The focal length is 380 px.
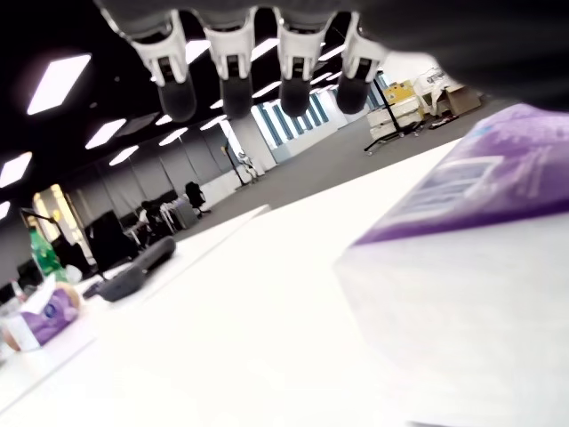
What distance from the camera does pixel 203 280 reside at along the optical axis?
415mm

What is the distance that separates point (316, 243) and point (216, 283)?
114 mm

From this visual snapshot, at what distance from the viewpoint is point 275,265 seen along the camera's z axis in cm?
34.3

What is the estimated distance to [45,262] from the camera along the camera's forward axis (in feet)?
2.699

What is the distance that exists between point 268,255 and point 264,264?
0.025m

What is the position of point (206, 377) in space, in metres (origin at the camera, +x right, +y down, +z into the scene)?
(-0.045, 0.097, 0.198)

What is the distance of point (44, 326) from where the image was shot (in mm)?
497

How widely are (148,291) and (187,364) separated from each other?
311mm

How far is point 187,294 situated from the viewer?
38.8cm

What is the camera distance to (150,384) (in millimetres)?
215

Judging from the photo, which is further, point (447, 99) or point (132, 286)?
point (447, 99)

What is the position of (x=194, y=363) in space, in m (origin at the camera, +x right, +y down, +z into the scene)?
(-0.058, 0.099, 0.223)

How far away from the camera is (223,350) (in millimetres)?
224

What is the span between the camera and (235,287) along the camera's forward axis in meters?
0.338

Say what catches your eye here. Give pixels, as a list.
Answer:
- pack (480,249)

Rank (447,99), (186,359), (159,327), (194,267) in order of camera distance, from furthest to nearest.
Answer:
(447,99) > (194,267) > (159,327) > (186,359)

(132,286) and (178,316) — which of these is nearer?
(178,316)

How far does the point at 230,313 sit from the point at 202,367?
7.3 centimetres
